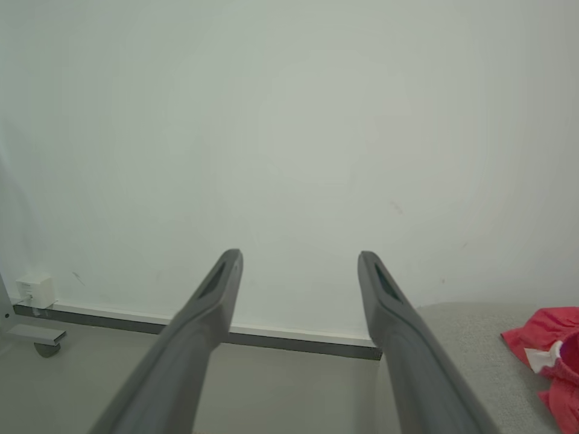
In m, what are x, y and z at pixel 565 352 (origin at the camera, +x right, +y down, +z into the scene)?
(0.257, 0.125, 0.242)

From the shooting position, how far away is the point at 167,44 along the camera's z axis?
2.139 ft

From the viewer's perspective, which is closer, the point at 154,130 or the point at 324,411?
the point at 324,411

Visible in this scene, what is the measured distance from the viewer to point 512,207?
0.596m

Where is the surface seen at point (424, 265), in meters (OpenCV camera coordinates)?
(0.318, 0.114, 0.670)

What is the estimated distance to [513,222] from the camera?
0.603m

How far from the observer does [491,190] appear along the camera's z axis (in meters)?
0.596

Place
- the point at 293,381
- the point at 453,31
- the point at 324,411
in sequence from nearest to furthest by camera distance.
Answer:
the point at 453,31, the point at 324,411, the point at 293,381

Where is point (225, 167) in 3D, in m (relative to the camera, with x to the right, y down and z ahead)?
(-0.149, -0.115, 0.702)

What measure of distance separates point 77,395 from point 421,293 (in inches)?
33.95

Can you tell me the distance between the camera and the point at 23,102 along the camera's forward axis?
760 millimetres

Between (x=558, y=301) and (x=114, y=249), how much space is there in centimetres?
113.8

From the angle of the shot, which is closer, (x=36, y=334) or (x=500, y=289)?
(x=500, y=289)

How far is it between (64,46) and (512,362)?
1.023 meters

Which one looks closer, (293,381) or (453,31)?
(453,31)

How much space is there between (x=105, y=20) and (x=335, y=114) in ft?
1.755

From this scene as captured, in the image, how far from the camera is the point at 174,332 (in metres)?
0.072

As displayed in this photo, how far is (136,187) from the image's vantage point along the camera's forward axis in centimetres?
76.2

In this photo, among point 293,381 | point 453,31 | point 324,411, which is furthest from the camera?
point 293,381

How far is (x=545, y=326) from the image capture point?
11.08 inches

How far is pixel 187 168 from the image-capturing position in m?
0.721

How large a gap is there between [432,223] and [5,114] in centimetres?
109.8

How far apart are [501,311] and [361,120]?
1.411ft
